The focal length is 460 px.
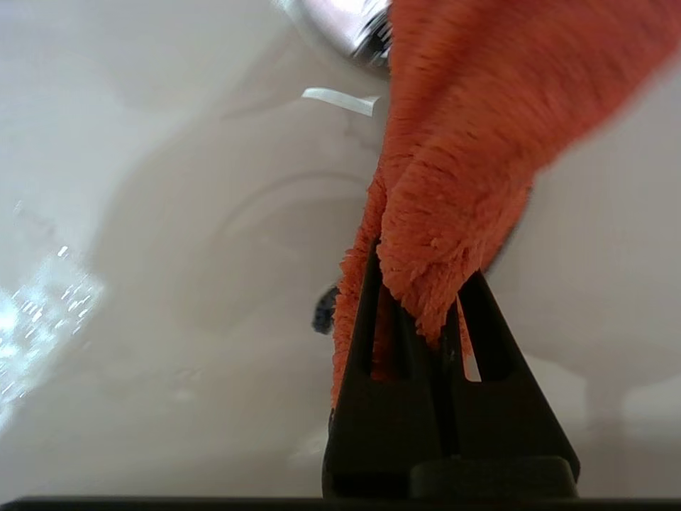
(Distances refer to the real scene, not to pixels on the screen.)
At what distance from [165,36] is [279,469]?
0.163 metres

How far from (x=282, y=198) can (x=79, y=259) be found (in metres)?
0.078

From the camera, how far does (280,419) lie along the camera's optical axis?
18.2cm

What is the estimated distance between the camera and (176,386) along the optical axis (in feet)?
0.607

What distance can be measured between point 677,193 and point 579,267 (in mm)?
40

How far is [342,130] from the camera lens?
0.526ft

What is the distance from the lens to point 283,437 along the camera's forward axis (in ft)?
0.600

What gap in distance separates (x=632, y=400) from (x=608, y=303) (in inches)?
1.51

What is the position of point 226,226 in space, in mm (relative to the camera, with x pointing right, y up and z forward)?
(-41, 10, 172)

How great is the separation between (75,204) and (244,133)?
0.218ft

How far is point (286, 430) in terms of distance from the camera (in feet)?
0.599

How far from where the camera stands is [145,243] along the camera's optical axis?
0.175 metres

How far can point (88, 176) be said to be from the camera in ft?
0.561

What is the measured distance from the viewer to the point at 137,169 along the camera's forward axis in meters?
0.170

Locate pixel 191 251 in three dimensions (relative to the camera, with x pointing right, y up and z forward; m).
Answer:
(-0.054, 0.001, 0.175)

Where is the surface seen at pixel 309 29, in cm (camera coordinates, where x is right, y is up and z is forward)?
(-1.0, 7.5, 15.5)

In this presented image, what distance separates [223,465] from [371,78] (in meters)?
0.155

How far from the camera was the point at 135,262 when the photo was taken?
0.580 ft
